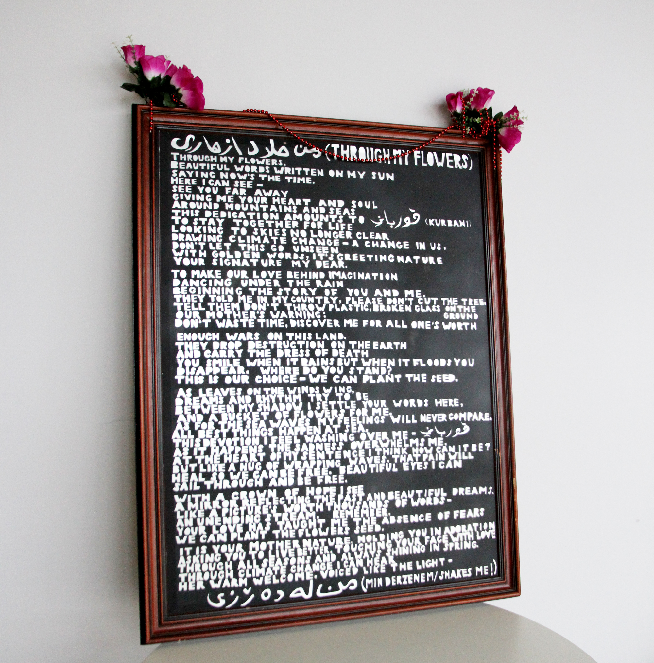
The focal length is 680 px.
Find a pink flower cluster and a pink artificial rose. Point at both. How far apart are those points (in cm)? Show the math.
Pink flower cluster: at (165, 69), depth ≈ 103.4 cm
Pink artificial rose: at (189, 88), depth ≈ 103.9 cm
Difference in the image plane ≈ 4.5 cm
Depth difference = 103.9 − 103.4 = 0.5 cm
Distance = √(difference in the image plane² + depth difference²) = √(4.5² + 0.5²) = 4.5 cm
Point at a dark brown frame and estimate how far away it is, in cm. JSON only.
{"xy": [152, 396], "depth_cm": 100.9}
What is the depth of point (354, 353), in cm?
108.1
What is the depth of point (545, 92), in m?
1.21
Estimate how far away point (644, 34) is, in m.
1.26
